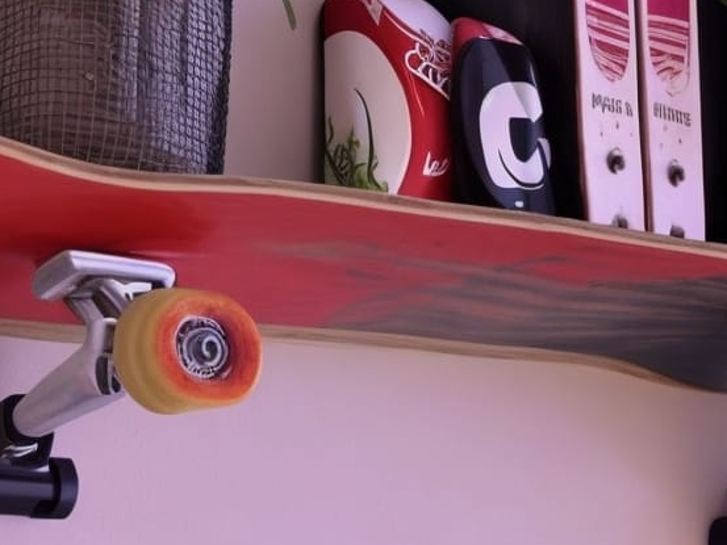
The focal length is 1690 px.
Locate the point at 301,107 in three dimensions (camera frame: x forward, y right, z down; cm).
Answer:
(136, -5, -13)

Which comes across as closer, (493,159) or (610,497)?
(493,159)

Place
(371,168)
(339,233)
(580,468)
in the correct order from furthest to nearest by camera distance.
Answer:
(580,468), (371,168), (339,233)

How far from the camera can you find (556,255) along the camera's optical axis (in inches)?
44.9

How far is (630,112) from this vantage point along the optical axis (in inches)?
52.0

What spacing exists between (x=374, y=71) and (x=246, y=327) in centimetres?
36

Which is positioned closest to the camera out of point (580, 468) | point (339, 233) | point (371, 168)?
point (339, 233)

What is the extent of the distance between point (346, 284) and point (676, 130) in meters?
0.33

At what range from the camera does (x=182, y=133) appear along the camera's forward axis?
1.11 m

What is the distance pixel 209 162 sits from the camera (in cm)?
115

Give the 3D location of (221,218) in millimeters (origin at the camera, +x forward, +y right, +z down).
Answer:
(1015, -84, -32)

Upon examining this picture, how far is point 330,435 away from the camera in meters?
1.35

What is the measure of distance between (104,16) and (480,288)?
0.33 metres

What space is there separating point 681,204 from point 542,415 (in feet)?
0.81

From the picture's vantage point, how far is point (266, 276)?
1156 mm

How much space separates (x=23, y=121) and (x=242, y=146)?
0.92 ft

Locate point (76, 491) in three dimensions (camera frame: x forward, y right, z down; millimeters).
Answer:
(1188, -197, 151)

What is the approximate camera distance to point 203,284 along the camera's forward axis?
1172mm

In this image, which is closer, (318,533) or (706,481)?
(318,533)

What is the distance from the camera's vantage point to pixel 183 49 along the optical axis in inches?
44.0

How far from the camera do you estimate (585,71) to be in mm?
1294

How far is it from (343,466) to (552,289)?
24 cm

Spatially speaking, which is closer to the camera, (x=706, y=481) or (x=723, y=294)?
(x=723, y=294)
